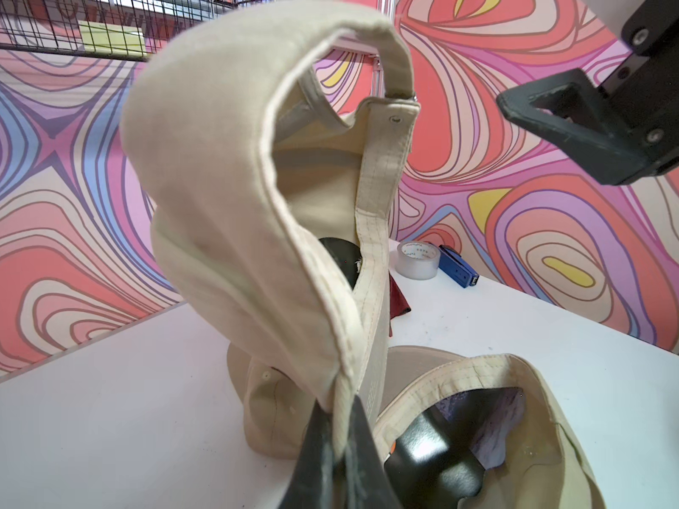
[INFO] the spot at pixel (58, 359) camera distance: 423 millimeters.
[INFO] the spot at pixel (403, 339) camera distance: 481 millimeters.
[INFO] the spot at pixel (141, 237) camera distance: 497 millimeters.
[INFO] the spot at pixel (95, 342) camera distance: 470 millimeters.
[INFO] the spot at pixel (95, 269) camera distance: 458 millimeters.
[INFO] the spot at pixel (636, 145) camera distance: 154 millimeters.
